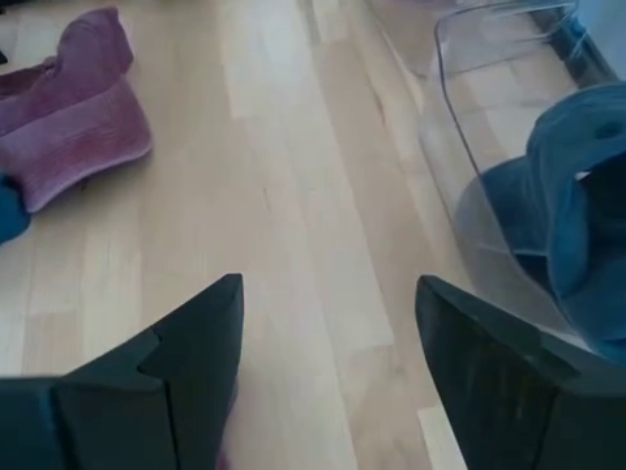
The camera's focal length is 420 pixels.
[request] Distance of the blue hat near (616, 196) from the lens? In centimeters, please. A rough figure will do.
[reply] About 23 cm from the camera.
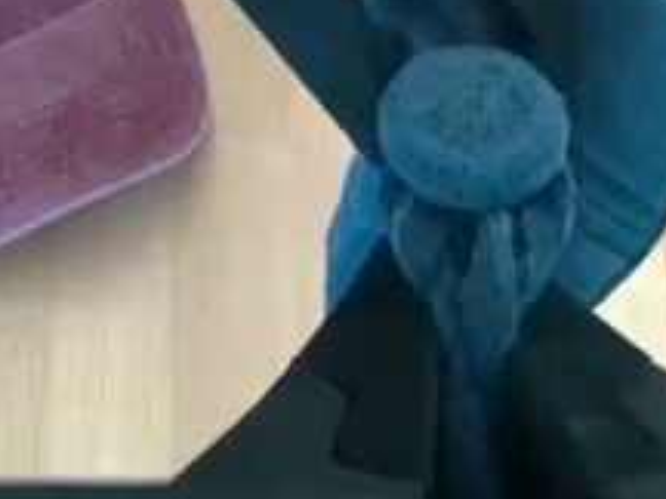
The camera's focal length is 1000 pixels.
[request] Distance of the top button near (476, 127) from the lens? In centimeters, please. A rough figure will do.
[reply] About 9 cm from the camera.
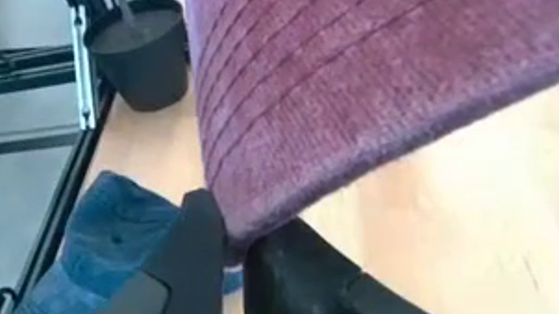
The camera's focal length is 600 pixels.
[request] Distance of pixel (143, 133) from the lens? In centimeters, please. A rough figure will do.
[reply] About 68 cm from the camera.
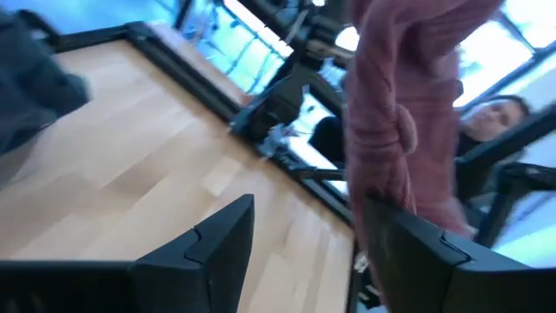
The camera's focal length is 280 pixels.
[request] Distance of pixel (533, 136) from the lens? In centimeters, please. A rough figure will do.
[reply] About 49 cm from the camera.
